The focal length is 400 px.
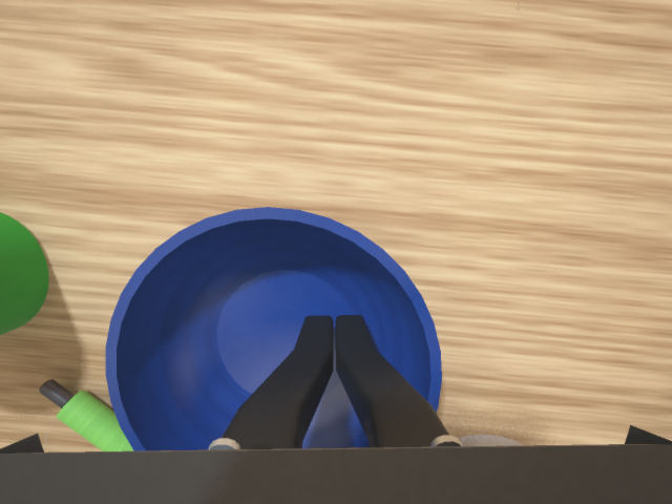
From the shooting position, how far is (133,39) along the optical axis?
128 millimetres

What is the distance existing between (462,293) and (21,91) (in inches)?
6.31

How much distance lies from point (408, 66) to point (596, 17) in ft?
0.192

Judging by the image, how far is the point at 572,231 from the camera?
13.4 centimetres

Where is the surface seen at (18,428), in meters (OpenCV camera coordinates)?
(-0.118, 0.066, 0.150)

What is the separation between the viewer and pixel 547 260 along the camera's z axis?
0.445 ft

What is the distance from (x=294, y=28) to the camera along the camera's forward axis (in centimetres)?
12.6

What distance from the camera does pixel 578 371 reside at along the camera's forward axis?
141 millimetres

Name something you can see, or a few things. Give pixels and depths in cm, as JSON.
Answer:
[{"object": "plug", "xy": [87, 417], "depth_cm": 13.8}, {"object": "bowl", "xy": [250, 319], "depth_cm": 13.7}]

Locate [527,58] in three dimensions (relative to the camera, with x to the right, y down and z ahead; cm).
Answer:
(6.0, -6.0, 12.6)

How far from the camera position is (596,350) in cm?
14.0

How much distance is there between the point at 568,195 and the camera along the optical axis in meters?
0.132

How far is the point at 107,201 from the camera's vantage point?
136mm

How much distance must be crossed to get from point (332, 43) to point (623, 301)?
0.129 metres

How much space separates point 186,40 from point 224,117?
1.02 inches
